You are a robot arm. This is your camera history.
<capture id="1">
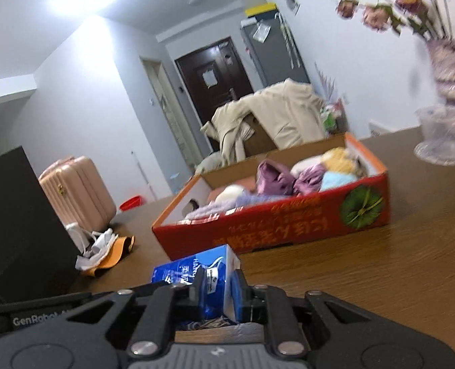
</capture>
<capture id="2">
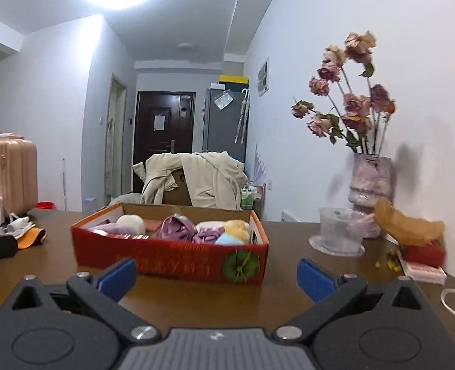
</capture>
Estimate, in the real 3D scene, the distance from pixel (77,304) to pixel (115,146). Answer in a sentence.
They're about 4.46 m apart.

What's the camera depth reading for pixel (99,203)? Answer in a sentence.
It's roughly 3.25 m from the lens.

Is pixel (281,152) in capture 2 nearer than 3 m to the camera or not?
yes

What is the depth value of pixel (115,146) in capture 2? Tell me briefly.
About 4.03 m.

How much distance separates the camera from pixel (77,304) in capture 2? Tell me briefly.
Around 0.07 m.

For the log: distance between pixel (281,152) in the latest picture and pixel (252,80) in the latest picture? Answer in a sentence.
It comes to 1.60 m.

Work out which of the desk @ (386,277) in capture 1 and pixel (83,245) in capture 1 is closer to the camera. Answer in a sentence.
It looks like the desk @ (386,277) in capture 1 is nearer.

